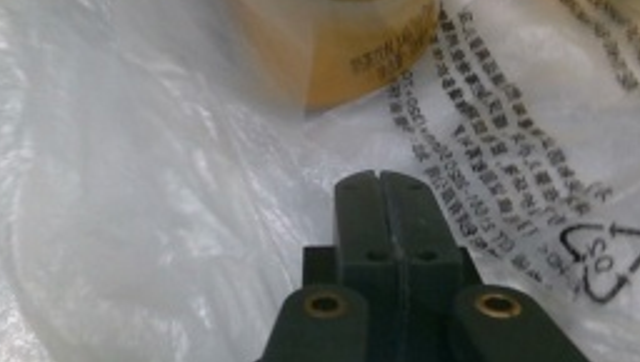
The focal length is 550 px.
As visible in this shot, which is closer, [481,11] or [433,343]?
[433,343]

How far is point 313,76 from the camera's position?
0.122 meters

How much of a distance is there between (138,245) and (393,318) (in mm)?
64

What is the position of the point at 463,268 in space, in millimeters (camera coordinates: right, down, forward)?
(22, 13, 81)

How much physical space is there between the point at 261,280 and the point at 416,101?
49mm

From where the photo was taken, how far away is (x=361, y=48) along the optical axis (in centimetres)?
12.2

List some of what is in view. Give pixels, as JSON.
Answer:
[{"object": "bag film", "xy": [113, 195]}]

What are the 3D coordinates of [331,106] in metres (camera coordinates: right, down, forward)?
(0.003, -0.016, 0.120)

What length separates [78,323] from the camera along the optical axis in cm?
10.5

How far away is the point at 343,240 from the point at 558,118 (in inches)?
2.47

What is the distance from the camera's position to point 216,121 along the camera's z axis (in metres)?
0.133

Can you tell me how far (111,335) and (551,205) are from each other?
0.291ft

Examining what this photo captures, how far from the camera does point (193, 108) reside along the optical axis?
5.42 inches

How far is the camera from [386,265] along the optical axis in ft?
0.252

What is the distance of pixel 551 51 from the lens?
124 mm

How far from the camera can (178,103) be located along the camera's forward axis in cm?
14.1

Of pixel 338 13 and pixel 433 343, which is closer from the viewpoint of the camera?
pixel 433 343
